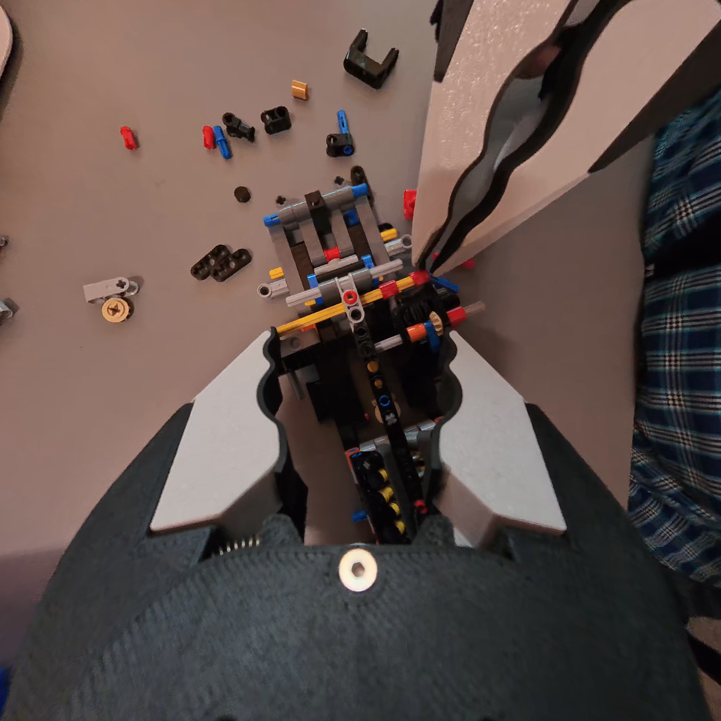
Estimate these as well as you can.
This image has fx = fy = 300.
> Could you work out the distance between point x=350, y=414 and point x=618, y=13? Report lengths in mm.
~160 mm
> So how far away from us is the lego assembly at x=339, y=249 in this picture? Report lengths in mm.
~160 mm
> Distance of the tan wheel at x=116, y=311 from the lens? Report lengths in mm.
~158 mm
> Let me know the depth of point x=618, y=13. Report lengths in mm.
~82 mm
> Distance of point x=189, y=444 from the lens? Report lengths in mm.
~76 mm
> what is distance of the yellow axle at x=312, y=320 to the camera
Report lengths in mm.
~143 mm
> Depth of point x=587, y=67 from the viewer? Report lengths in mm.
~90 mm
